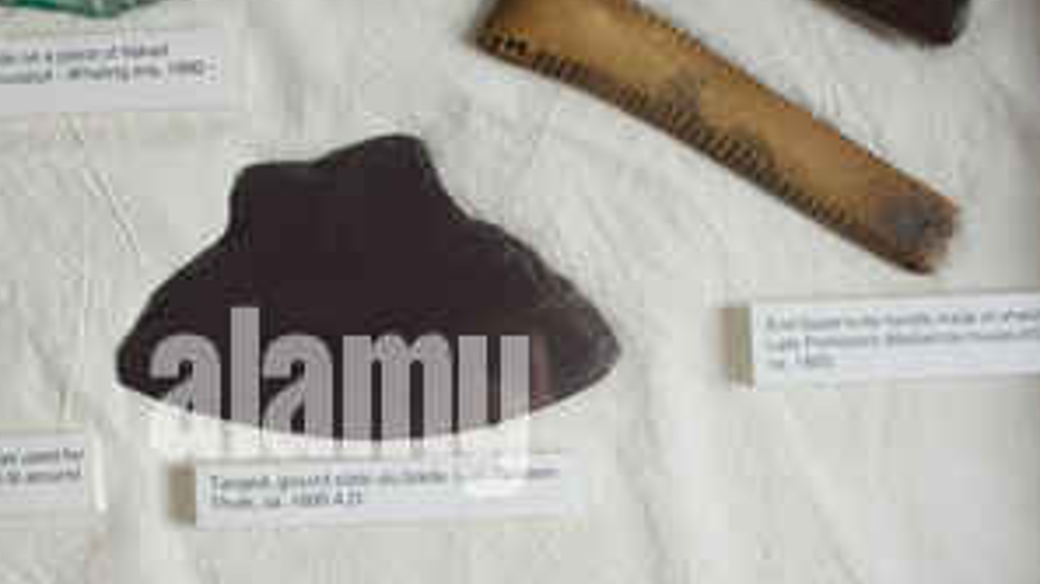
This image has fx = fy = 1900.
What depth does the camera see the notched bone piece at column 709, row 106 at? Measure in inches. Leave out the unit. 15.3
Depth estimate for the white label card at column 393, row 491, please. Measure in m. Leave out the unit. 0.386
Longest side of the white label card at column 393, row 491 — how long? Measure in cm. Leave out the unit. 8.0
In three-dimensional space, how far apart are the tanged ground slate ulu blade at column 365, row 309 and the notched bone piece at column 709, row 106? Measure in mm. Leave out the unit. 82
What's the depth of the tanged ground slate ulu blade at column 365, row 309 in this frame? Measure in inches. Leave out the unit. 15.1
